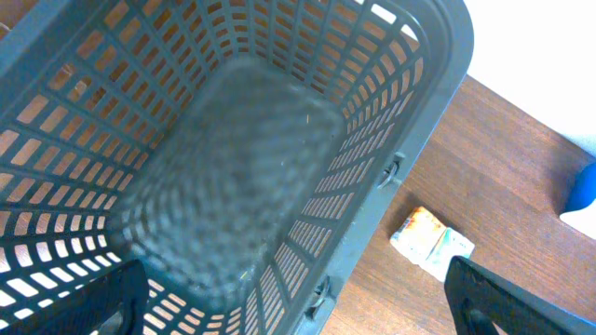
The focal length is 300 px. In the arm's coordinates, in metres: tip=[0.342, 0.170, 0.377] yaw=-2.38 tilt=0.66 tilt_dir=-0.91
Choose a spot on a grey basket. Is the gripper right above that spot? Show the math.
Grey basket: at (218, 124)
Where the gripper would land: (278, 239)
Error right in the picture ~ -0.100 m
Error up in the picture ~ 0.177 m
Picture right, in the arm's axes = (cos(yaw), sin(yaw)) = (cos(-2.38), sin(-2.38)) = (-0.724, -0.690)
Picture up, in the arm's axes = (-sin(yaw), cos(yaw)) = (0.690, -0.724)
Move = error right * picture right + error up * picture up = -0.100 * (-0.724, -0.690) + 0.177 * (0.690, -0.724) = (0.195, -0.059) m
Goal = tip + move = (0.342, 0.170) + (0.195, -0.059) = (0.537, 0.111) m
Distance to move = sqrt(0.195**2 + (-0.059)**2) = 0.204 m
Lined up (within 0.02 m)? 0.204 >= 0.02, so no
